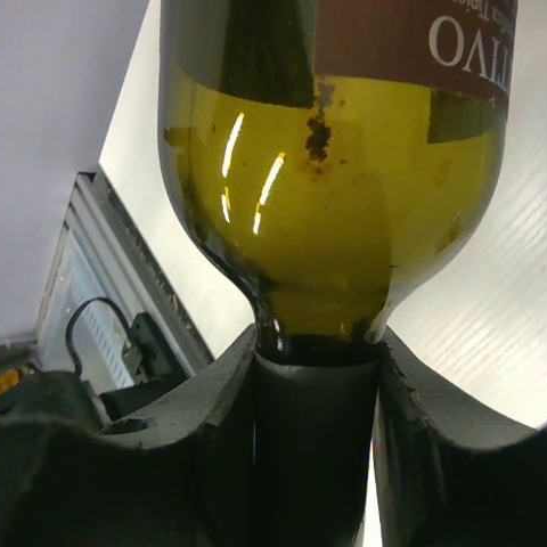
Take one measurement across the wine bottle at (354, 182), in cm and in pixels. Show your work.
True size ≈ 7.4 cm
Opposite edges: (166, 182), (495, 182)
Size in the image = 495 − 166 = 329 px
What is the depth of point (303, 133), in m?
0.092
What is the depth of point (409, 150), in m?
0.096
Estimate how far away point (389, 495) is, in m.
0.109
